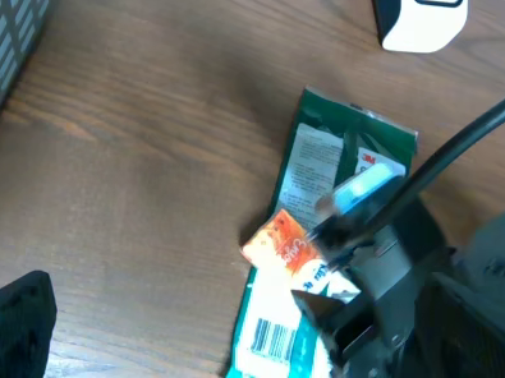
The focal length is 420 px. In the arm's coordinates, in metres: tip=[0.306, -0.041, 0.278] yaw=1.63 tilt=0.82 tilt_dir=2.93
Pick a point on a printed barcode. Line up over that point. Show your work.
Printed barcode: at (274, 339)
Where the gripper would land: (141, 290)
Offset right in the image ≈ 0.118 m
Offset up in the image ≈ -0.040 m
Image right, in the arm's axes = (cos(yaw), sin(yaw)) = (cos(1.63), sin(1.63)) = (-0.059, 0.998)
Image up, in the arm's axes = (-sin(yaw), cos(yaw)) = (-0.998, -0.059)
Move = offset right · image right + offset up · image up = 0.118 · (-0.059, 0.998) + (-0.040) · (-0.998, -0.059) = (0.033, 0.120) m
Target = tip + move = (0.306, -0.041) + (0.033, 0.120) = (0.339, 0.079) m
Distance to move = √(0.033² + 0.120²) = 0.124 m
Lined up before the move (within 0.02 m)? 0.124 ≥ 0.02, so no
